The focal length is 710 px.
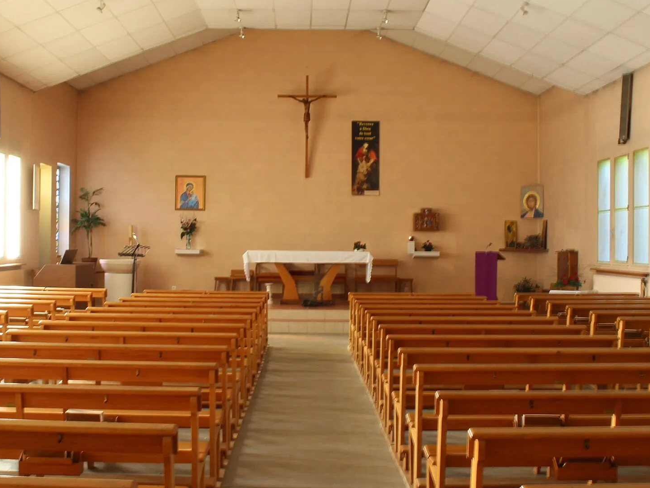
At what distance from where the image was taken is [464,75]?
519 inches

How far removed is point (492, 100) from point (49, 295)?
9.04 meters

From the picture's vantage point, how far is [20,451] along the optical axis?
8.63 ft

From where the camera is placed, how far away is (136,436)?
2066 millimetres

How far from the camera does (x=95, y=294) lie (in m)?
7.57

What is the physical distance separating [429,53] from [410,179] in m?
2.33

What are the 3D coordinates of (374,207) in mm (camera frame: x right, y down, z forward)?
(918, -674, 13106)

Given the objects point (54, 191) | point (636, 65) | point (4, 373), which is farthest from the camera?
point (54, 191)

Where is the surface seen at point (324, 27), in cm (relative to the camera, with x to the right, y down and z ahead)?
(-1, -387, 1275)

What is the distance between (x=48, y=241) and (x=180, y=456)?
32.5 ft

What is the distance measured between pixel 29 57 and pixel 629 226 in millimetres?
8615

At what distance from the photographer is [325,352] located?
7826 millimetres

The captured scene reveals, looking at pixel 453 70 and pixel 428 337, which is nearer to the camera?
pixel 428 337

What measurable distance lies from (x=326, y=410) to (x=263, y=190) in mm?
8326

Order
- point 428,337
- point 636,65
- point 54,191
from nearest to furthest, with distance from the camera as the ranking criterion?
point 428,337
point 636,65
point 54,191

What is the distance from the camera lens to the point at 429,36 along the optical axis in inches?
487

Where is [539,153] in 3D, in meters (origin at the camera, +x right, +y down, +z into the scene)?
(3.97, -1.67, 13.24)

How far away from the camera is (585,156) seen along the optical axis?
37.3 feet

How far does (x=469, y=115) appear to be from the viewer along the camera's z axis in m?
13.2

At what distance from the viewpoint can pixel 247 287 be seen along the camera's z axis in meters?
12.8

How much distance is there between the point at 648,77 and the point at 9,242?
9189 millimetres

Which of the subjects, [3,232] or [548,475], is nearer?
[548,475]

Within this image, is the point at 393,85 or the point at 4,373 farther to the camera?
the point at 393,85
